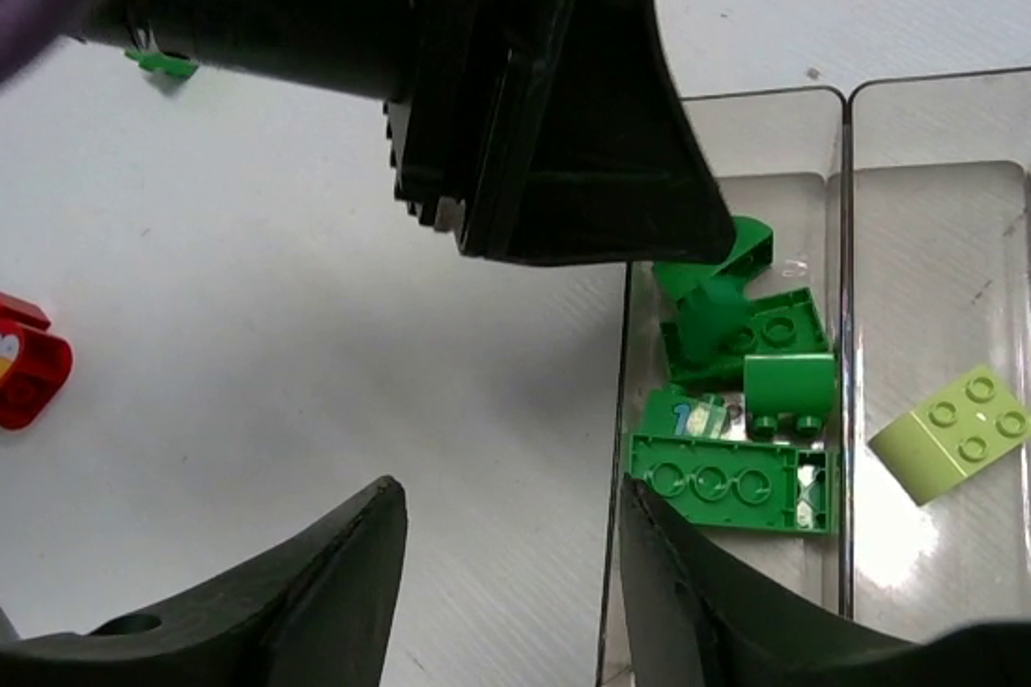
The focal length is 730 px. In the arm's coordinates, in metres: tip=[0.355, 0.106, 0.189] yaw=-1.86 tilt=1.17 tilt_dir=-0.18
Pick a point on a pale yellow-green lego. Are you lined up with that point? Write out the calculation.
Pale yellow-green lego: at (972, 422)
Going straight down, the gripper lands at: (632, 558)
Gap right in the image ≈ 0.131 m
Gap up in the image ≈ 0.045 m
Image right, in the arm's axes = (cos(yaw), sin(yaw)) = (cos(-1.86), sin(-1.86)) = (-0.285, -0.958)
Image up, in the arm's axes = (-sin(yaw), cos(yaw)) = (0.958, -0.285)
Move = gap right * image right + gap up * image up = 0.131 * (-0.285, -0.958) + 0.045 * (0.958, -0.285) = (0.006, -0.138) m
Target = tip + move = (0.355, 0.106) + (0.006, -0.138) = (0.361, -0.032) m
Length of the move = sqrt(0.006^2 + (-0.138)^2) = 0.138 m
Lined up (within 0.02 m)? 0.138 >= 0.02, so no
